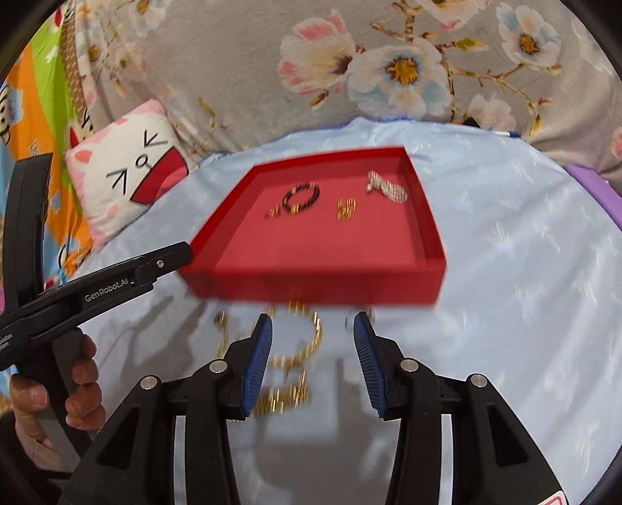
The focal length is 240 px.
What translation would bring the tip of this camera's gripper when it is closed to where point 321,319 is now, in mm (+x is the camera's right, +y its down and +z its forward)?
(6, 12, 68)

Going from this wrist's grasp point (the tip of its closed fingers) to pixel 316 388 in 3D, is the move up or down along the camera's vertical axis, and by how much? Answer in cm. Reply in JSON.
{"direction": "down", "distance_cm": 5.4}

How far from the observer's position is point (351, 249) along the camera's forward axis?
0.250 m

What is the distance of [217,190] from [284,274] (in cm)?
34.8

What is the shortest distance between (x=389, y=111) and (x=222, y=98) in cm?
40.4

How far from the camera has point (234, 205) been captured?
1.051ft

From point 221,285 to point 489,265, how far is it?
10.17 inches

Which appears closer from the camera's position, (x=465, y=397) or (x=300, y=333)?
(x=465, y=397)

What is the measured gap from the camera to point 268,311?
0.705ft

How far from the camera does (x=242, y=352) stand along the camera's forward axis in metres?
0.088

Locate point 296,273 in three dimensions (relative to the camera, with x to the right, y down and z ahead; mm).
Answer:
(-12, 9, 177)

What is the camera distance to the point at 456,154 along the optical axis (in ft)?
1.071

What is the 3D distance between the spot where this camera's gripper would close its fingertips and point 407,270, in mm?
75

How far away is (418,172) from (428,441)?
0.371m

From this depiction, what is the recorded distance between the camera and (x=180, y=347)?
0.667 ft

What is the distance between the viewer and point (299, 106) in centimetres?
47.8

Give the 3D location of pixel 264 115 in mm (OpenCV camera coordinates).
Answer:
(-119, -360, 509)

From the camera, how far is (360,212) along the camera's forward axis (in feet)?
0.961

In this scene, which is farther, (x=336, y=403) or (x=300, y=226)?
(x=300, y=226)

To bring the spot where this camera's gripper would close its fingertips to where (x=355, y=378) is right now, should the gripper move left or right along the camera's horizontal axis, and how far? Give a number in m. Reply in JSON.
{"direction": "right", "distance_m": 0.029}

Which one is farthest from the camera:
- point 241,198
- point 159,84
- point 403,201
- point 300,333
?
point 159,84

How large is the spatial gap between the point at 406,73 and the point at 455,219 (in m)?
0.349

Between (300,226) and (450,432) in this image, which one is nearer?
(450,432)

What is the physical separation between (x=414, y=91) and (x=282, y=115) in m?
0.315

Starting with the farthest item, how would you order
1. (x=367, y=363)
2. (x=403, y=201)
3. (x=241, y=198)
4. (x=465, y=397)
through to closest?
(x=241, y=198) > (x=403, y=201) > (x=367, y=363) > (x=465, y=397)

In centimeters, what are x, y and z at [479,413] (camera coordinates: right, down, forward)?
(5.1, 4.6, 4.9)

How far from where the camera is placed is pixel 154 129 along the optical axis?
0.482m
